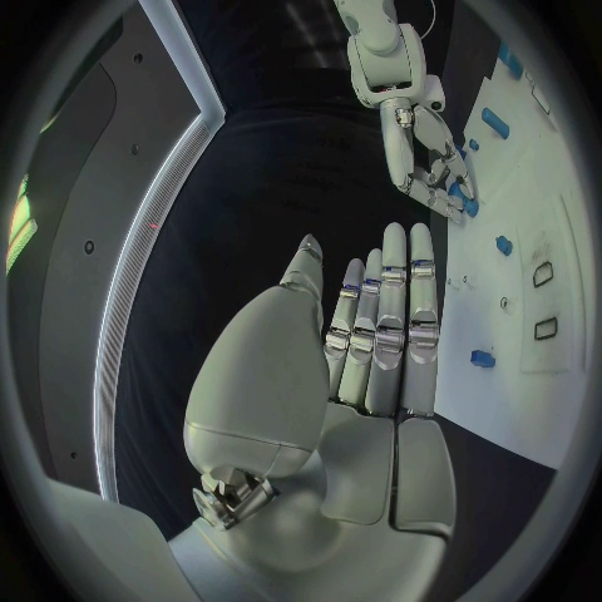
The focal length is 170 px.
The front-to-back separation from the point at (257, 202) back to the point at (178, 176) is 5.8 inches.
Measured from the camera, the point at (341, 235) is 25.8 inches away.
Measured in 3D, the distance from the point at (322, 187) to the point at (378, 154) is 14.3 inches.
